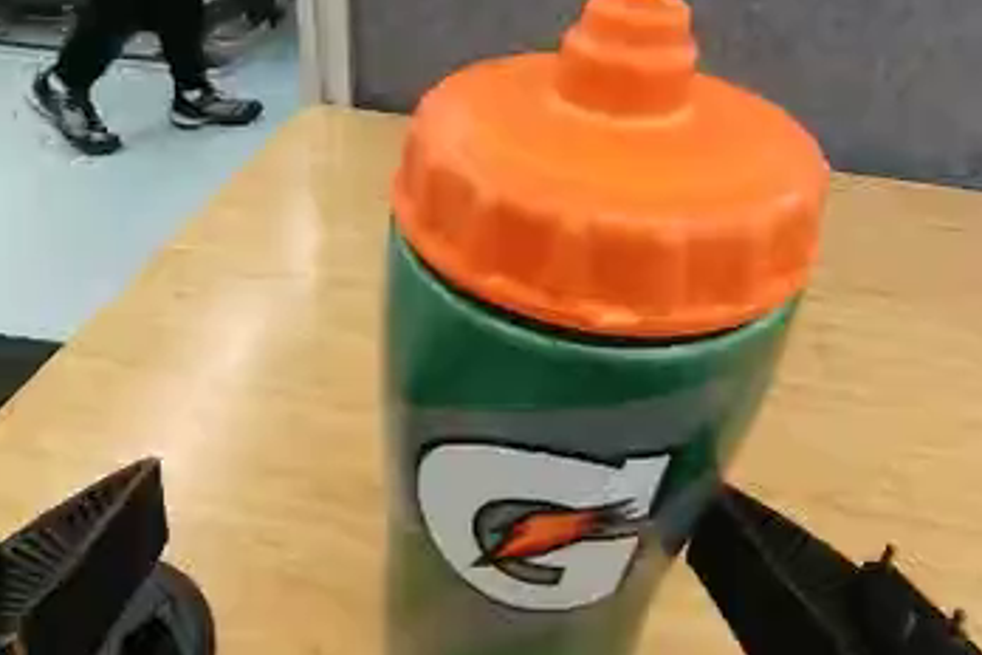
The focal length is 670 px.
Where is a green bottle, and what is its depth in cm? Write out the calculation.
Pixel: (517, 470)
Edges: (387, 317), (735, 443)
Size in pixels = √((735 − 387)² + (443 − 317)²) = 370 px
Physical size ≈ 6.7 cm
Distance = focal length × physical size ÷ size in pixels = 670 × 6.7 ÷ 370 = 12.1 cm
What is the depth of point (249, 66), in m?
2.605
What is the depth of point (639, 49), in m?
0.108
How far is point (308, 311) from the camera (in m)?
0.397
